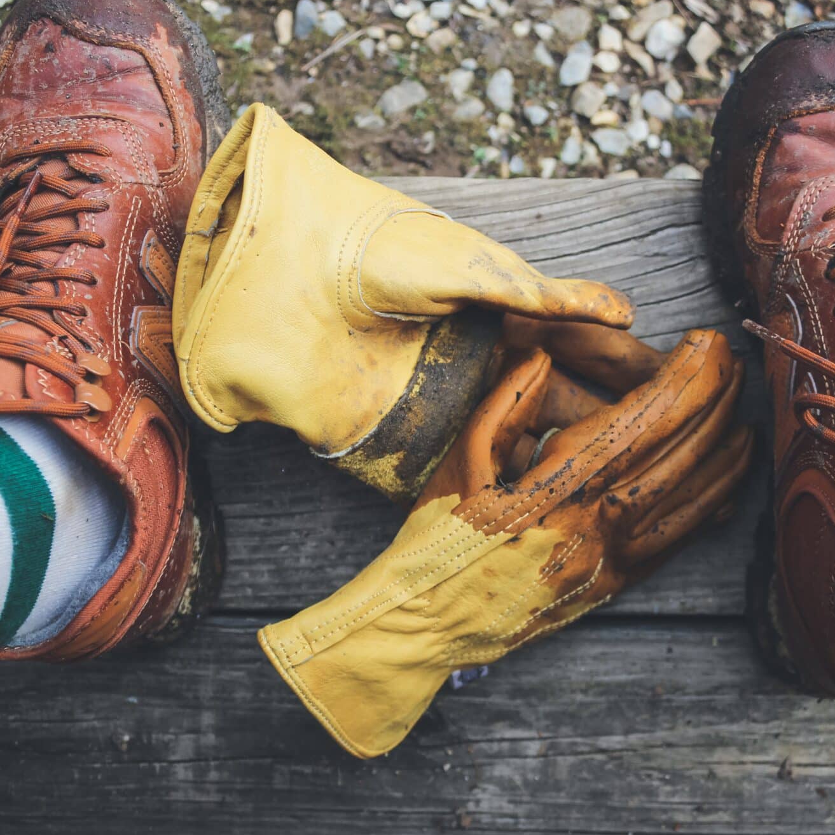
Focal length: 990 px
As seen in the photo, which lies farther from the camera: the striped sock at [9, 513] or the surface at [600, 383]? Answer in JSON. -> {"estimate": "surface at [600, 383]"}
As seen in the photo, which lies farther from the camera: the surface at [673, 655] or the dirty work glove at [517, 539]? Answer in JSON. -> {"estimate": "surface at [673, 655]"}
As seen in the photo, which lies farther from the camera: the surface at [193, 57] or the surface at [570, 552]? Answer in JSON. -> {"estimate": "surface at [193, 57]"}
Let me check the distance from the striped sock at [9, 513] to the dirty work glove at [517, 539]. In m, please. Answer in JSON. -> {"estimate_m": 0.186}
